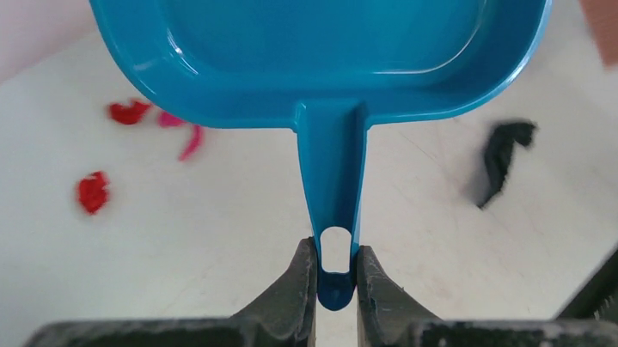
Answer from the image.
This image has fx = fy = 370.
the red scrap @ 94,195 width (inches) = 1.6
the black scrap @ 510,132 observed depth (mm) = 470
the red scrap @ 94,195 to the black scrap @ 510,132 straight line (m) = 0.523
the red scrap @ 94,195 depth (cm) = 44.5
